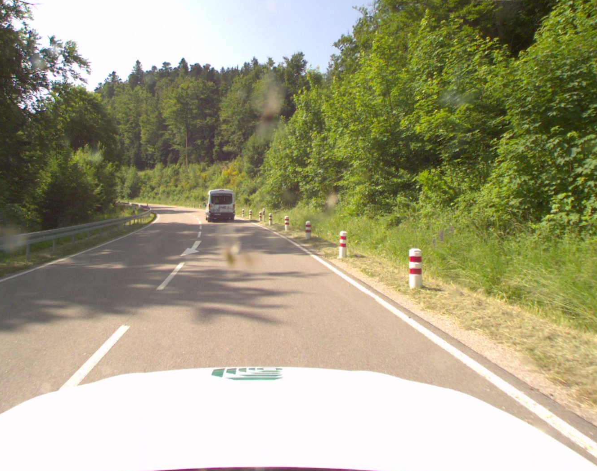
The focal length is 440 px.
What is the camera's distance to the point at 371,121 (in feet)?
66.0

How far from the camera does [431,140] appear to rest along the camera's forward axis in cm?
1660

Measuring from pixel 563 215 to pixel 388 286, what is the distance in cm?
404

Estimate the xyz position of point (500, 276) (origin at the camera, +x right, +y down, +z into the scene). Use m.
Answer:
(3.43, 0.66, 8.18)

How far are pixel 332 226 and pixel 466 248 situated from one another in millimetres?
10302

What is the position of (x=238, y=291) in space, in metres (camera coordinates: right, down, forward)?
(-1.08, 0.95, 7.59)

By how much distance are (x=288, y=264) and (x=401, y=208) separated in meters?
6.44

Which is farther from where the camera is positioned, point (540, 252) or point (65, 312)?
point (540, 252)

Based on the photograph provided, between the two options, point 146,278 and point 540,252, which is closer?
point 540,252

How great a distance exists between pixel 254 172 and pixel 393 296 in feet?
194

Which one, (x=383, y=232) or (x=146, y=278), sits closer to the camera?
(x=146, y=278)

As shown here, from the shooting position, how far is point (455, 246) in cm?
1079

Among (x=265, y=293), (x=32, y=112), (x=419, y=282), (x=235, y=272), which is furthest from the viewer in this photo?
(x=32, y=112)

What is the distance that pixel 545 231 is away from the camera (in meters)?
9.59

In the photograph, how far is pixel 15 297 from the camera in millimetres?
6935

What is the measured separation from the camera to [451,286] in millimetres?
8214

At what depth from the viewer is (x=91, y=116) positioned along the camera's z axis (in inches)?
2474

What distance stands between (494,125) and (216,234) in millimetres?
12538

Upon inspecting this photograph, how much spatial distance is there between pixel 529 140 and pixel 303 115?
24.6 metres

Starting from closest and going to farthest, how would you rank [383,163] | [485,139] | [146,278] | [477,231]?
[146,278], [477,231], [485,139], [383,163]

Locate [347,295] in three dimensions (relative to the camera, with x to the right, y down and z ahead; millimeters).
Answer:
(744, 965, 7485)

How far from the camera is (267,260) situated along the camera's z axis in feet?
38.7

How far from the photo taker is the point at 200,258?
12103 mm
